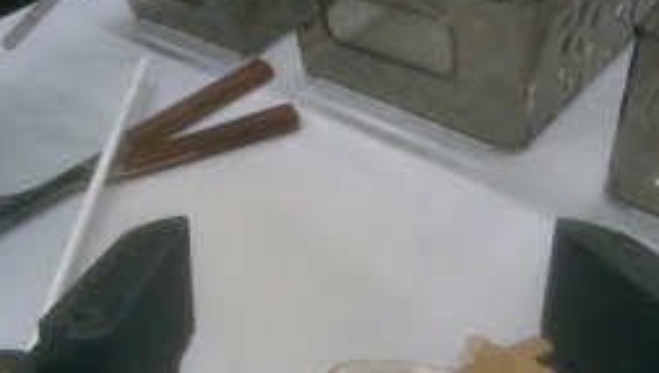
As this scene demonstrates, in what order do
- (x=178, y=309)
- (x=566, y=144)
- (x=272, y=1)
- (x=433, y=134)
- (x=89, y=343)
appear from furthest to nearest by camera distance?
(x=272, y=1), (x=433, y=134), (x=566, y=144), (x=178, y=309), (x=89, y=343)

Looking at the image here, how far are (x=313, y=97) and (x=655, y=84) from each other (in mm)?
182

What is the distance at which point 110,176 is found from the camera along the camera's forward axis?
12.08 inches

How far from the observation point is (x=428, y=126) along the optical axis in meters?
0.30

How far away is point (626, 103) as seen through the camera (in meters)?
0.21

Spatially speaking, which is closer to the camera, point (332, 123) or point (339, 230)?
point (339, 230)

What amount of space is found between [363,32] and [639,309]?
235mm

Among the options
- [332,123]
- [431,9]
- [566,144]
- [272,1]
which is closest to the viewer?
[431,9]

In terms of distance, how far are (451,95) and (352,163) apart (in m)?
0.06

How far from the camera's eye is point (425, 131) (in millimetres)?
294

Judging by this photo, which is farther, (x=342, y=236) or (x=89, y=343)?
(x=342, y=236)

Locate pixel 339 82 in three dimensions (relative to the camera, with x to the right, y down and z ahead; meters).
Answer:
(0.006, -0.060, 0.333)

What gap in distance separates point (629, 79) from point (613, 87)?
0.323ft

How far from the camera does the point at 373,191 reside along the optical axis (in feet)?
0.88

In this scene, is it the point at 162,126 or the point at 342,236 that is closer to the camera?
the point at 342,236

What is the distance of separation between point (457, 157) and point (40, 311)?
206 mm

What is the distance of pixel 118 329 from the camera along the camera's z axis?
6.4 cm

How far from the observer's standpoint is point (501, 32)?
0.23 m

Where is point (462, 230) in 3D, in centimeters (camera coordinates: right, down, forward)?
(5.7, 1.9, 24.2)

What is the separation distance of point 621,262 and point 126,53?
0.40 m

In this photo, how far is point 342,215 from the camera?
260mm

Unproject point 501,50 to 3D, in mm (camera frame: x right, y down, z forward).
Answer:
(71, -56, 239)

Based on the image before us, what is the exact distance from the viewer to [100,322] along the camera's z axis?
64mm
